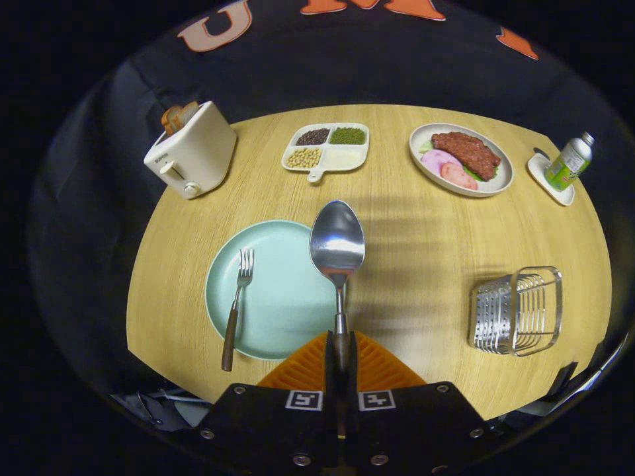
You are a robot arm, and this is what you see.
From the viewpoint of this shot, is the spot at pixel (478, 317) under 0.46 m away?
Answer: Yes
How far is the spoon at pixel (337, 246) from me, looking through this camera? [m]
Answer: 0.163 m
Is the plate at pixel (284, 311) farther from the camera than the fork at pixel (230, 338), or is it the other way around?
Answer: The plate
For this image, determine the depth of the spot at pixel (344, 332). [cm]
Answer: 13.0 cm
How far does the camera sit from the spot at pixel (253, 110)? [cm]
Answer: 67.9 cm
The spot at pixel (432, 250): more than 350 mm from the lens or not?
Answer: No
